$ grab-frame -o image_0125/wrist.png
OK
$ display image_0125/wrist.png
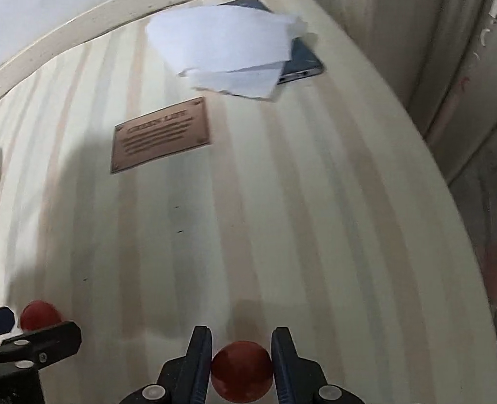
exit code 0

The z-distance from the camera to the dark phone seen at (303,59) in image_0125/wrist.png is 19.3 centimetres.
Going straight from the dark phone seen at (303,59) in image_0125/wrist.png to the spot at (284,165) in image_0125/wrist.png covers 8.9 centimetres.
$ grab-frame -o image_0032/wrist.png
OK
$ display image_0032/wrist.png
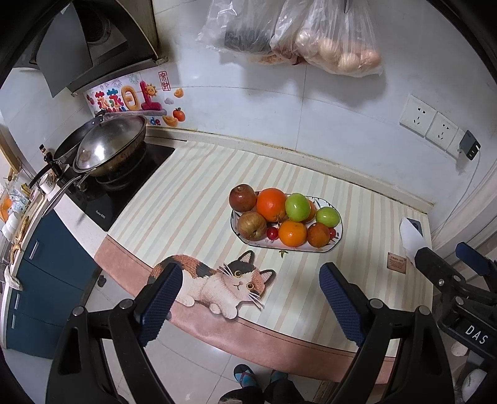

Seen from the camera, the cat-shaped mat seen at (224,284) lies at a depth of 39.0 centimetres.
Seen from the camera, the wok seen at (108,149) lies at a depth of 44.1 centimetres.
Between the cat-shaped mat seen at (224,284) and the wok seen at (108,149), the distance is 51.3 centimetres.
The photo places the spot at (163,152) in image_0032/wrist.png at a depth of 65.8 centimetres.
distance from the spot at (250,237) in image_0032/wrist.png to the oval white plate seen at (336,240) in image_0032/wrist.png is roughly 20.4 centimetres
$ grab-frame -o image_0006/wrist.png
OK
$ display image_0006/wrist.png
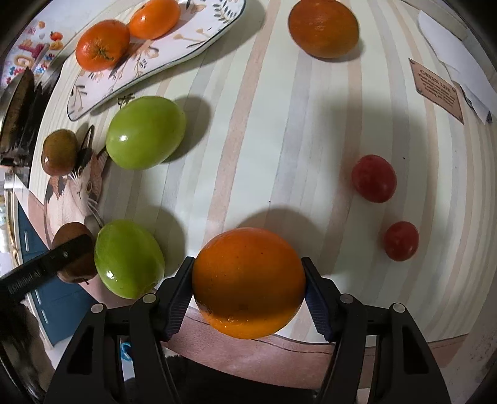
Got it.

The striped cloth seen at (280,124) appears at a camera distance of 12.7 centimetres.
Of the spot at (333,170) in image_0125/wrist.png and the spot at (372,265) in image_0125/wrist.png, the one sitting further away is the spot at (333,170) in image_0125/wrist.png.
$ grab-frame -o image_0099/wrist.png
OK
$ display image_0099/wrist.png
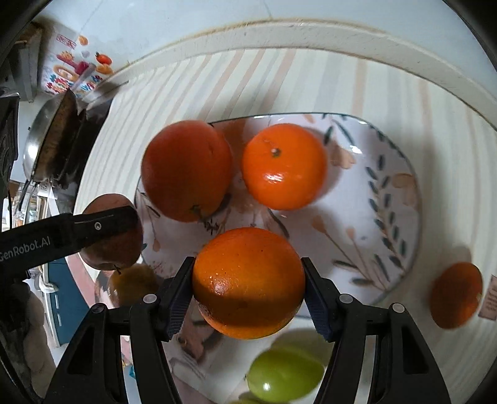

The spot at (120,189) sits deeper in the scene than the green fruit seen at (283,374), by 16.5 centimetres.
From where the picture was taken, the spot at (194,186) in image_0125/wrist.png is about 16.6 centimetres away.
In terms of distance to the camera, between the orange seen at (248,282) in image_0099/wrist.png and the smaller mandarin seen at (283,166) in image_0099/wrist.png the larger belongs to the smaller mandarin.
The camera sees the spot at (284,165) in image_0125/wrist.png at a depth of 16.3 centimetres.
